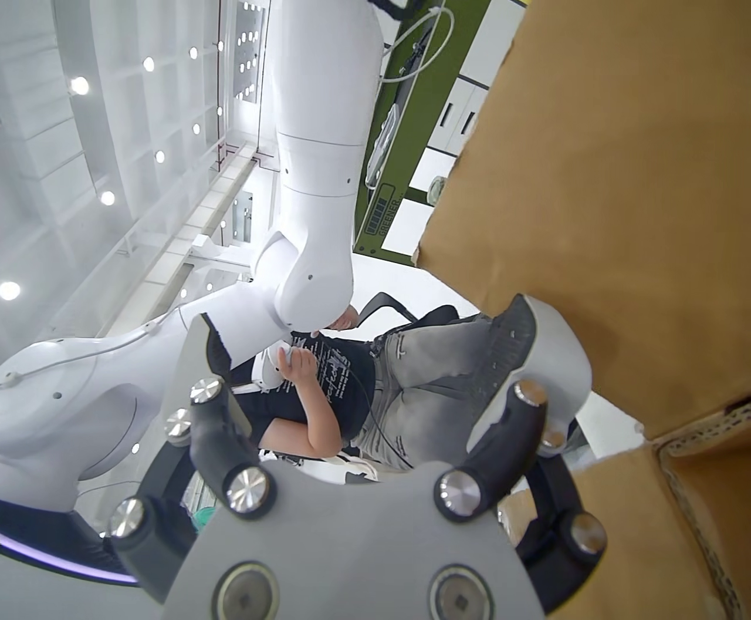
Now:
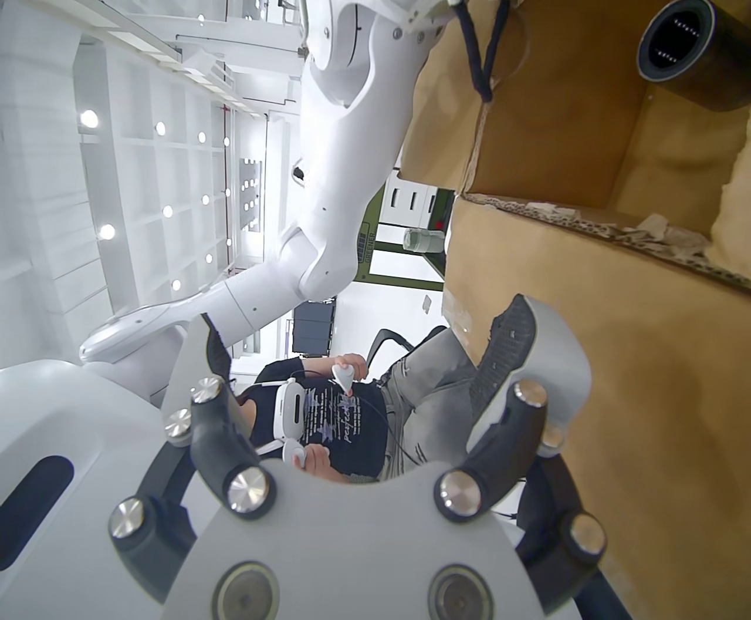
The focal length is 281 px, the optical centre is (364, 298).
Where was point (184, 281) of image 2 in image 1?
[169, 153]
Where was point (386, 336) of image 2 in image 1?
[386, 302]
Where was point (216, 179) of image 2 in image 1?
[208, 26]
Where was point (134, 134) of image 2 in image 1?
out of view
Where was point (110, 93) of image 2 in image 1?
out of view
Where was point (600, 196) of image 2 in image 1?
out of view
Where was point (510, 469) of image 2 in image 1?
on the gripper
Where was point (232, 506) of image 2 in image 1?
on the gripper
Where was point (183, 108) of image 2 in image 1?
out of view
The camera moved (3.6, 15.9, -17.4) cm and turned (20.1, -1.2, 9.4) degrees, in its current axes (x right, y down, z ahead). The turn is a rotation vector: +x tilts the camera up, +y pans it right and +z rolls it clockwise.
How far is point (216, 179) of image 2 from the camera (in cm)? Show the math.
Same point in image 1: (208, 26)
Lens distortion: too large to triangulate
Depth by eye ~ 640.0 cm
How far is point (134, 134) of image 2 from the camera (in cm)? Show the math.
Same point in image 1: out of view, so can't triangulate
Depth by eye ~ 427.0 cm
